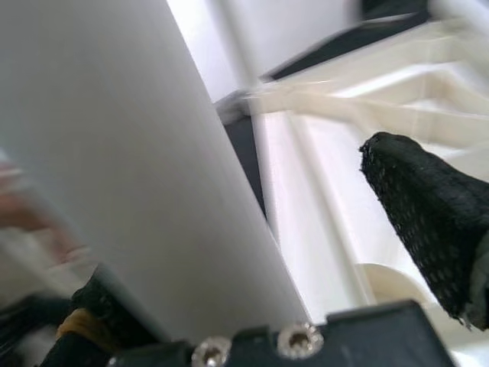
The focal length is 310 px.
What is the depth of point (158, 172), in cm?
6.4
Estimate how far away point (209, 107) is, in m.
0.070
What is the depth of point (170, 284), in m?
0.071
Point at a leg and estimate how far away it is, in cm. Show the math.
Position in the image: (152, 167)
Opposite edges: (52, 206), (222, 129)
Apparent size = √((222 - 52)² + (206 - 129)²) = 187 px
Physical size ≈ 3.9 cm
Distance = focal length × physical size / apparent size = 310 × 3.9 / 187 = 6.5 cm
